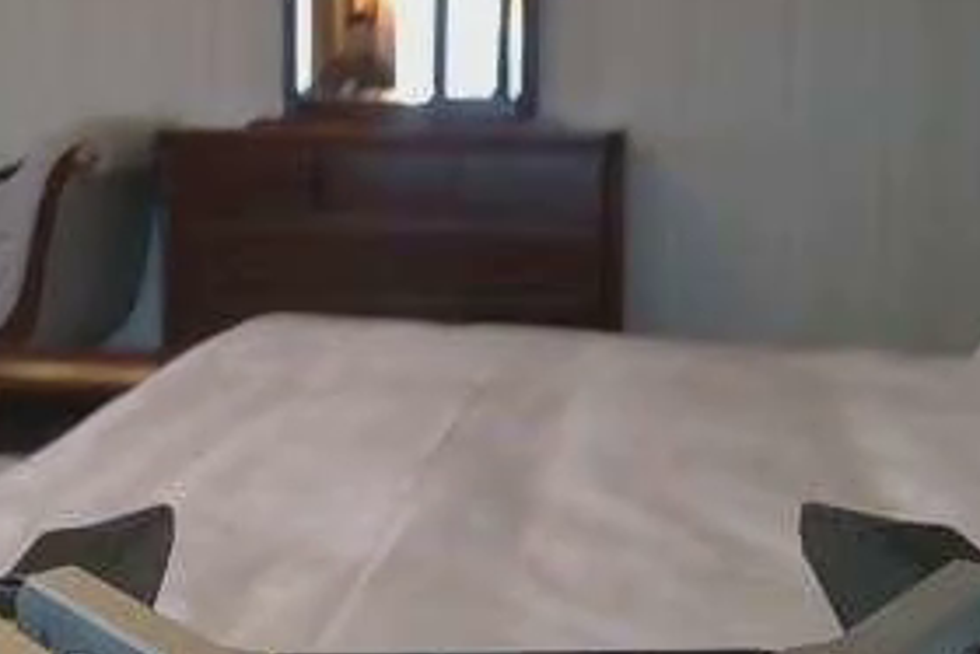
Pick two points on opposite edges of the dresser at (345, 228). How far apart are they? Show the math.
Real size ≈ 109.0 cm
Endpoints: (164, 237), (622, 215)
Size in pixels = √((622 - 164)² + (237 - 215)²) = 459 px
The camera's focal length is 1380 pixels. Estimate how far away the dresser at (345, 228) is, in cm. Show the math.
Depth = focal length × real size / size in pixels = 1380 × 109.0 / 459 = 327.7 cm
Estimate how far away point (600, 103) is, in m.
3.578
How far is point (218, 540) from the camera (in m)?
0.974
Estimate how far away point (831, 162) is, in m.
3.510
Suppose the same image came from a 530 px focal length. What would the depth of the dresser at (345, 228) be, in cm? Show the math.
Depth = focal length × real size / size in pixels = 530 × 109.0 / 459 = 125.9 cm
